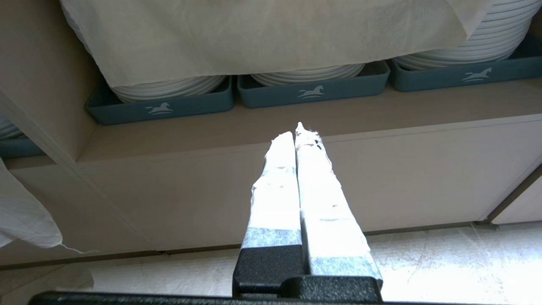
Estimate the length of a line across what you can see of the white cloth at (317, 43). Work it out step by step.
Actual span ≈ 53.4 cm
Opposite edges: (87, 43), (460, 43)
Span in pixels = 460 − 87 = 373 px
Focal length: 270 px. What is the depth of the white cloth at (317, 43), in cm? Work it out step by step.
Depth = focal length × actual span / span in pixels = 270 × 53.4 / 373 = 38.7 cm
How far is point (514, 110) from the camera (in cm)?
41.6
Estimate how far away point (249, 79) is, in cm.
46.9
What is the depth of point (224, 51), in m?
0.399
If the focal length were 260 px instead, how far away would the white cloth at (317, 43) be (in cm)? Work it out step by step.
Depth = focal length × actual span / span in pixels = 260 × 53.4 / 373 = 37.2 cm
